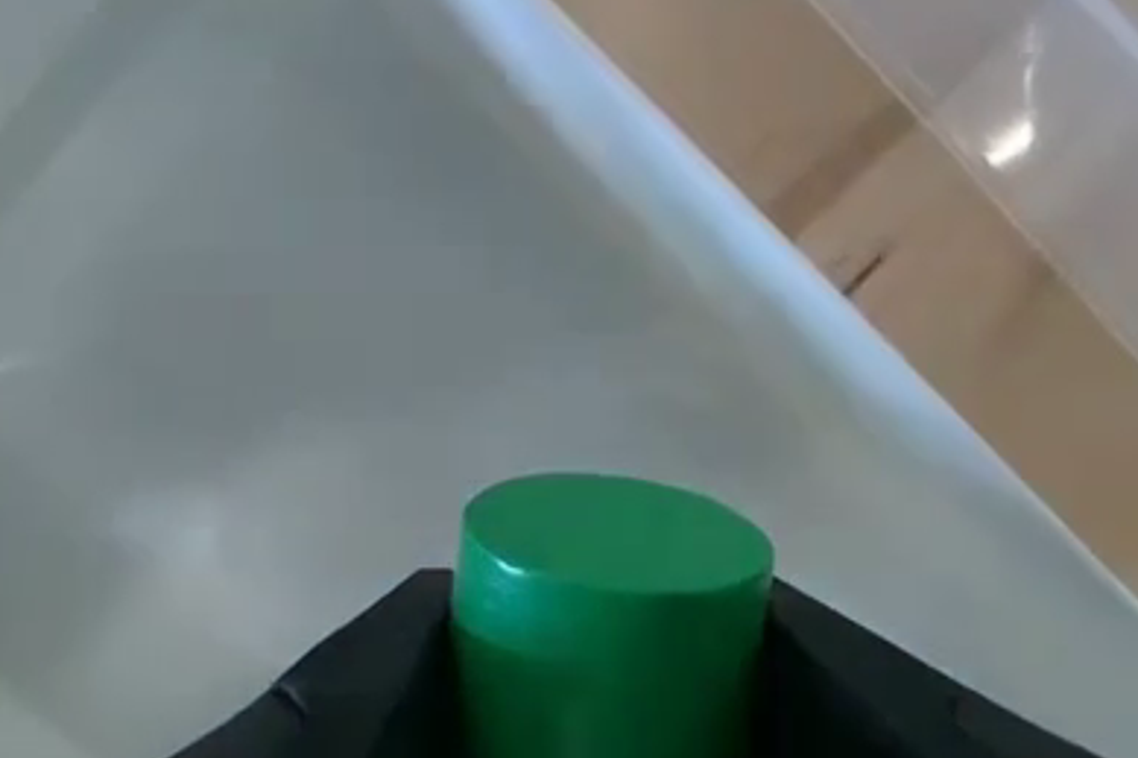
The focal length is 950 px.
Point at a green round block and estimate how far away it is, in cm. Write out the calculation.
Location: (615, 654)
Endpoints: (463, 720), (744, 732)
Size in pixels = √((744 − 463)² + (732 − 720)²) = 281 px
True size ≈ 2.6 cm
Distance from the camera = focal length × true size ÷ size in pixels = 950 × 2.6 ÷ 281 = 8.8 cm
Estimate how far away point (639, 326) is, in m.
0.15
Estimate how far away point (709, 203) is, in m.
0.15
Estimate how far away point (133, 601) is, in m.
0.16
